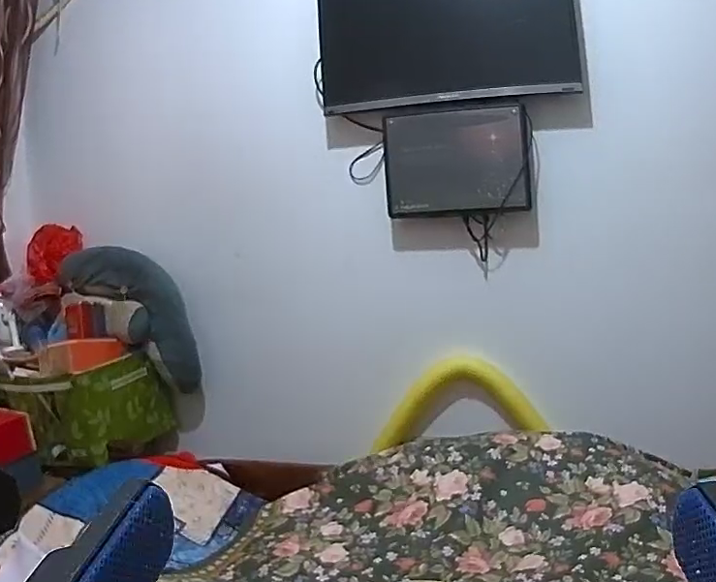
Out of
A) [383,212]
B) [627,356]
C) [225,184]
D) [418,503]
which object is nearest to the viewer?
[418,503]

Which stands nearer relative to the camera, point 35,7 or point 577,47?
point 577,47

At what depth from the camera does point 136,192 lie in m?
1.999

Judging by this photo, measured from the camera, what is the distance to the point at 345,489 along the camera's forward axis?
0.904 meters

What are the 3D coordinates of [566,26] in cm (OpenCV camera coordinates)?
(53.6, -71.4, 142.3)

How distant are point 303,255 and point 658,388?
1123 mm

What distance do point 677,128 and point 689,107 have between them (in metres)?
0.073

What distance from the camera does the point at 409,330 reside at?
1.754 metres

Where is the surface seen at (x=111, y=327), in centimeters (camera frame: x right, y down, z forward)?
(-80.5, 11.1, 184.4)

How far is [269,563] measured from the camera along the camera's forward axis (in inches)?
29.02

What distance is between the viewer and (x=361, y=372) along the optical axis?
1.818 meters

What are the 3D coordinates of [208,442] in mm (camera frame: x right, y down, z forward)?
(-536, 527, 2044)

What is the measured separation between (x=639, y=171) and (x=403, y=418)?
0.982 meters

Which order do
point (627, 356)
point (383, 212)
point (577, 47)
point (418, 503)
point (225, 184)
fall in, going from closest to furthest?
point (418, 503) → point (577, 47) → point (627, 356) → point (383, 212) → point (225, 184)

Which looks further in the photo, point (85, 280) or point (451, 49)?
point (85, 280)

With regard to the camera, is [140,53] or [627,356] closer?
[627,356]

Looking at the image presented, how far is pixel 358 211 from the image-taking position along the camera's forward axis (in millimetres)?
1755

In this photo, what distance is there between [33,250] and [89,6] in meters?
0.972

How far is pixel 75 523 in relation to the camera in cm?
104.1

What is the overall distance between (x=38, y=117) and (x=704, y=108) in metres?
2.366

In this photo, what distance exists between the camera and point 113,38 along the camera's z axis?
6.454 feet

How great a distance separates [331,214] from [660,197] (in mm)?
945

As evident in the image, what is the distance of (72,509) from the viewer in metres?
1.078
